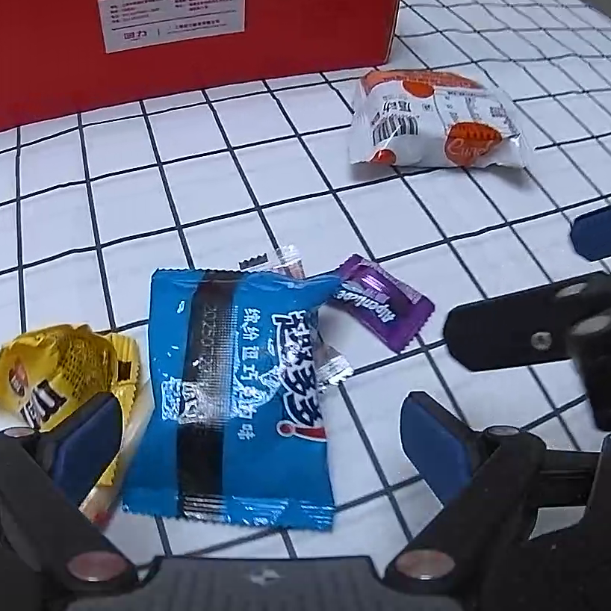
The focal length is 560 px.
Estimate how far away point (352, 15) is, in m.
0.312
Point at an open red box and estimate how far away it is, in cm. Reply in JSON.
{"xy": [157, 25], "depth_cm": 28.3}
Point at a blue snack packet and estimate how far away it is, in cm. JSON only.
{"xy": [239, 398], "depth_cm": 17.2}
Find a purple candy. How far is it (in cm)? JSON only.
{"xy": [385, 301], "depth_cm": 22.2}
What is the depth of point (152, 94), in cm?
32.0
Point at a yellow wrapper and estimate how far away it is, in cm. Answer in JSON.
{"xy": [60, 368], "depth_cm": 16.1}
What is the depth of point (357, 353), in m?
0.213
